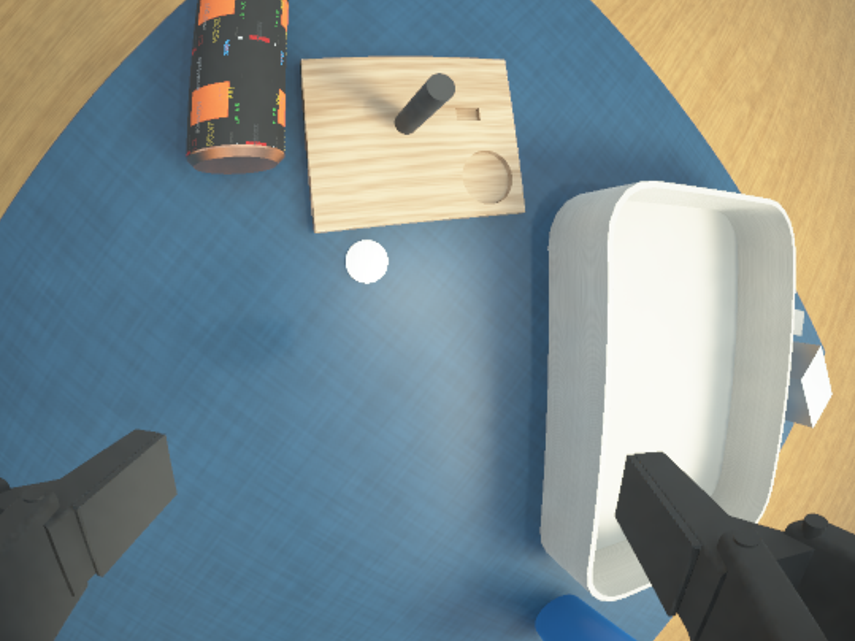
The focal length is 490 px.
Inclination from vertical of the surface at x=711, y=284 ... 90 deg
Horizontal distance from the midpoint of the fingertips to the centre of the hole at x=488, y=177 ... 0.146 metres
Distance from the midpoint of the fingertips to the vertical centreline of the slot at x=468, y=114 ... 0.168 metres
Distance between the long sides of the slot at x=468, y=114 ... 0.009 metres
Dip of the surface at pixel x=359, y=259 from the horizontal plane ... 0 deg
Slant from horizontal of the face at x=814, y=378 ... 1 deg
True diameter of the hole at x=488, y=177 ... 0.034 metres
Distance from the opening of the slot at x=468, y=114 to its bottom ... 0.005 metres
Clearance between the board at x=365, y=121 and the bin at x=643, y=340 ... 0.027 metres
